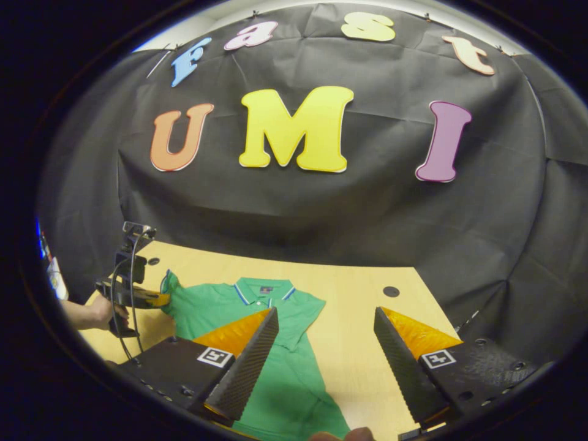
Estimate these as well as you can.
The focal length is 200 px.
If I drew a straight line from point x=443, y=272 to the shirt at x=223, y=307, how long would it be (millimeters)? 747 mm
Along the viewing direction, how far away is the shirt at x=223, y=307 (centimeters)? Roughly 43.9 cm.
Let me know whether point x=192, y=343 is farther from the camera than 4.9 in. nope
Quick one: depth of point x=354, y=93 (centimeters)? Close to 44.8 cm.
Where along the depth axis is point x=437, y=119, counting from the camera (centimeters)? Estimated at 39.9 cm.
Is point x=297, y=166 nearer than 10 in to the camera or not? nope
